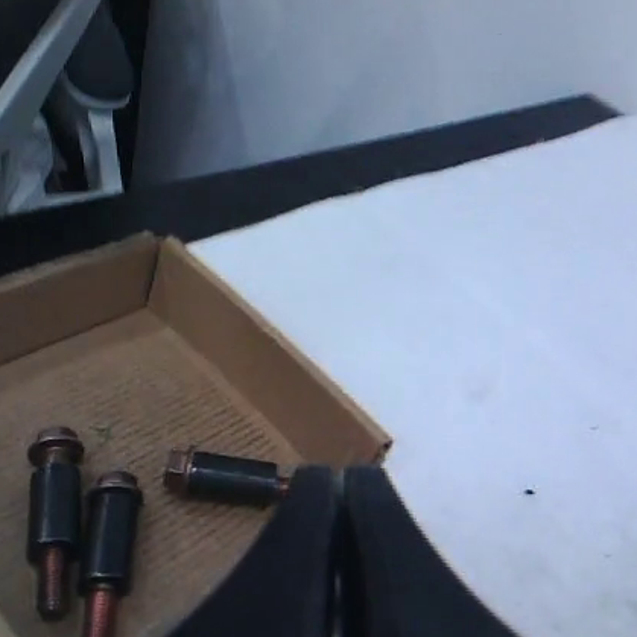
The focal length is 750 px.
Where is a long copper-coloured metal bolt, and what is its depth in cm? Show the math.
Pixel: (55, 453)
Endpoints: (55, 427), (55, 619)
Apparent span = 619 - 427 = 192 px
True span ≈ 7.1 cm
Depth = focal length · true span / apparent span = 750 · 7.1 / 192 = 27.7 cm
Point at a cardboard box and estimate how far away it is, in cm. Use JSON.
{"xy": [120, 342], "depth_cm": 35.5}
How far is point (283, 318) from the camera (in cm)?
39.7
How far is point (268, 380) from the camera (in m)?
0.336
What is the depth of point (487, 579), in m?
0.309
